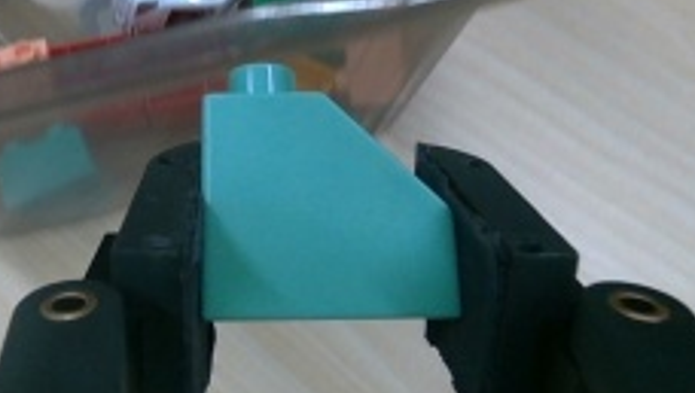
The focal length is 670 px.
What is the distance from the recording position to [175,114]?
6.77 inches

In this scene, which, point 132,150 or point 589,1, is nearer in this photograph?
point 132,150

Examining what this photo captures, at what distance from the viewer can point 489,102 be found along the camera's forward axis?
0.929ft

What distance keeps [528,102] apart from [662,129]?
5.5 centimetres

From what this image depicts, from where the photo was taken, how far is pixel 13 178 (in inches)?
7.14

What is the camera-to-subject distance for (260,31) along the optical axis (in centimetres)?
13.3

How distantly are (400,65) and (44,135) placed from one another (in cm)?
10.6

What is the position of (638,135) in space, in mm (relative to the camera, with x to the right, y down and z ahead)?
(117, -26, 286)

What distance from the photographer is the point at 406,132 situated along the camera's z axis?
27.4 centimetres

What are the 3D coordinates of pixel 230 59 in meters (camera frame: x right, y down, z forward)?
(-0.024, -0.028, 0.133)

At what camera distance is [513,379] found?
0.08m

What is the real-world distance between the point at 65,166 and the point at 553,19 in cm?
21.8

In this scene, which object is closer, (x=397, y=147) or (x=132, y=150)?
(x=132, y=150)

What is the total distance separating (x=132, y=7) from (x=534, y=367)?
0.665 feet

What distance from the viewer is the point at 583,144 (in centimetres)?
28.2

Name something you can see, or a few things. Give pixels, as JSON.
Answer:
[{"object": "teal brick", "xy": [315, 214]}]

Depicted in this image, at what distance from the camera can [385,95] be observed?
0.747ft

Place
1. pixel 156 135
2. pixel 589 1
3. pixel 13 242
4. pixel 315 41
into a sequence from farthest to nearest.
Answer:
pixel 589 1 > pixel 13 242 > pixel 156 135 > pixel 315 41
